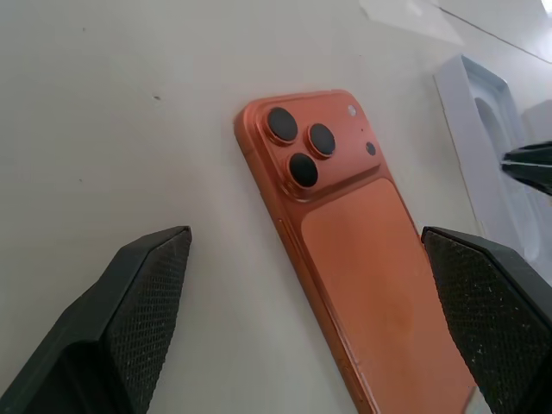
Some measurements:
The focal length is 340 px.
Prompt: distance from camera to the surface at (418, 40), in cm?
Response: 26

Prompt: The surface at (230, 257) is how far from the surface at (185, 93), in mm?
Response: 60

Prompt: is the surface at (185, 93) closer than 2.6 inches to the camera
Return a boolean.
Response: false

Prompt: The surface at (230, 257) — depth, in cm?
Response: 11

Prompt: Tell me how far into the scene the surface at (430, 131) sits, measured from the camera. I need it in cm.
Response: 23

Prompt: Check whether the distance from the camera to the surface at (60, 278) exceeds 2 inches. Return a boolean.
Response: true

